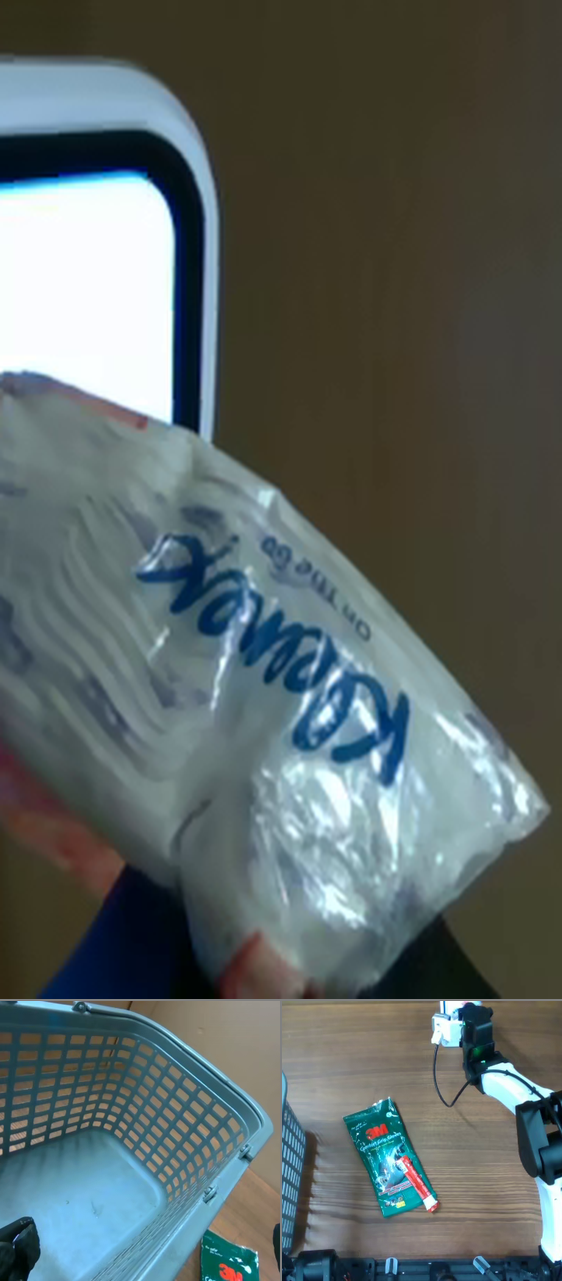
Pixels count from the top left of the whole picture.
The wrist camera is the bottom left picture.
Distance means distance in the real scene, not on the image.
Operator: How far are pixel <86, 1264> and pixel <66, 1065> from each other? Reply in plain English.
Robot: A straight line from pixel <86, 1264> to pixel <66, 1065> would be 0.296 m long.
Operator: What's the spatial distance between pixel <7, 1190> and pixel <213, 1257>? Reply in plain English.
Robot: The distance separating pixel <7, 1190> and pixel <213, 1257> is roughly 0.378 m.
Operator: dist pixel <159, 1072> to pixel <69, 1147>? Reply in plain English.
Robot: Pixel <159, 1072> and pixel <69, 1147> sit about 0.221 m from each other.
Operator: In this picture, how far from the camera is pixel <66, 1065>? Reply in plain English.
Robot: Pixel <66, 1065> has a depth from the camera of 0.390 m.
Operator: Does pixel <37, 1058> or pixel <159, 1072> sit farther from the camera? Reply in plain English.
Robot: Between pixel <37, 1058> and pixel <159, 1072>, the more distant from the lens is pixel <159, 1072>.
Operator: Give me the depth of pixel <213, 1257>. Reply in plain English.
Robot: The camera sees pixel <213, 1257> at a depth of 0.470 m.
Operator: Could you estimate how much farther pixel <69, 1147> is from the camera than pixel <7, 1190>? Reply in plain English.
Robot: Measured from the camera, pixel <69, 1147> sits behind pixel <7, 1190> by 0.099 m.
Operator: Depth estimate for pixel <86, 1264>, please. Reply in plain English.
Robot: The depth of pixel <86, 1264> is 0.368 m.
